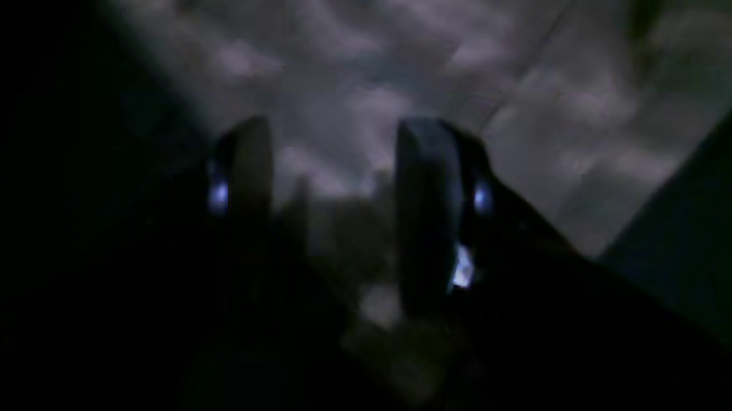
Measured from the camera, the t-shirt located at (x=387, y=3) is 0.230 m away.
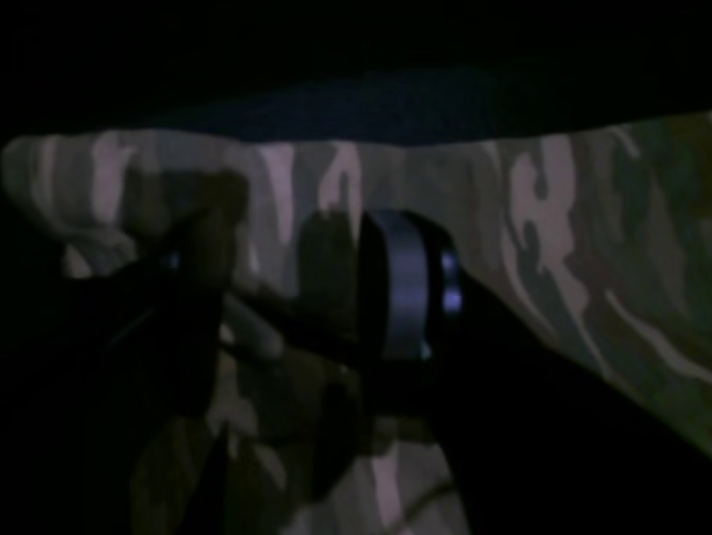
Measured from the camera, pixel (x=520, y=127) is 0.201 m away.
